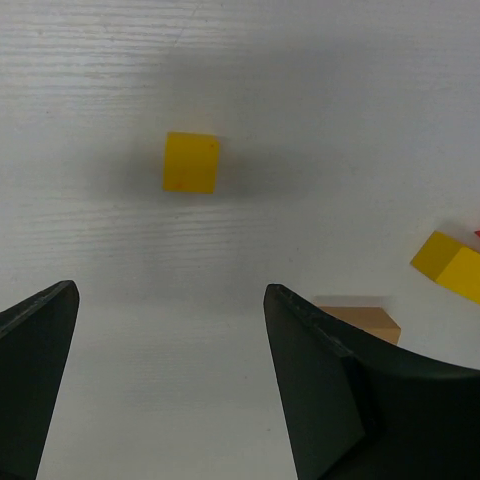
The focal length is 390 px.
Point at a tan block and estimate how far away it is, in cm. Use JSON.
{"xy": [370, 319], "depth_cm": 23.9}
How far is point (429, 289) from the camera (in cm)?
24.8
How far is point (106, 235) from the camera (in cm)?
22.4
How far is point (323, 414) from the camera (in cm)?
8.7
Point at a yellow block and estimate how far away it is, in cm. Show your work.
Location: (190, 154)
Edge pixels: (188, 192), (193, 134)
Span in the image = sqrt((193 - 188)^2 + (192 - 134)^2) = 58 px
Actual span ≈ 2.8 cm
Depth = focal length * actual span / span in the image = 390 * 2.8 / 58 = 18.8 cm
